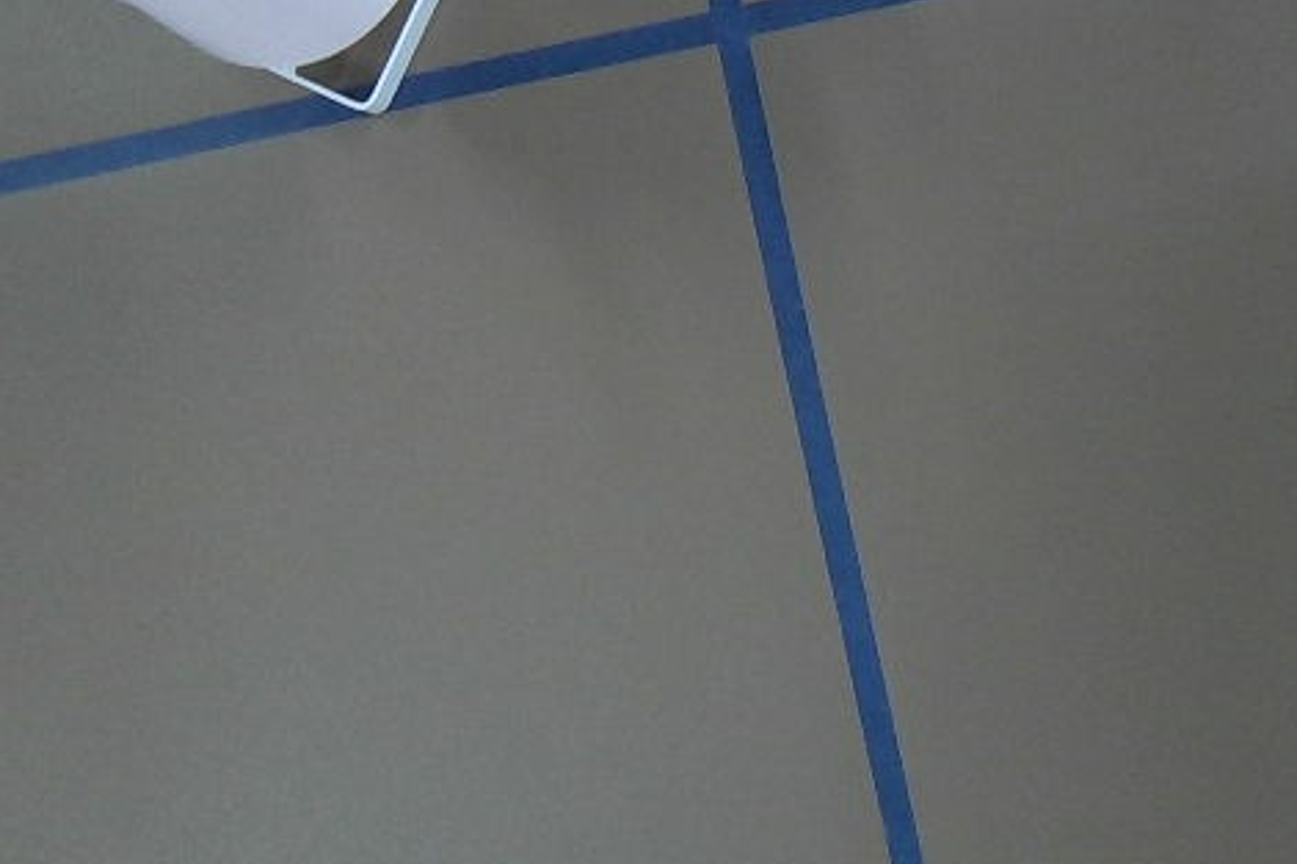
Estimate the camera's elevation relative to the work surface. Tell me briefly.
The lens's height over the work surface is 39.8 cm.

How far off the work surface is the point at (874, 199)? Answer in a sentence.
Measured up from the work surface, the point at (874, 199) is at 0.0 cm.

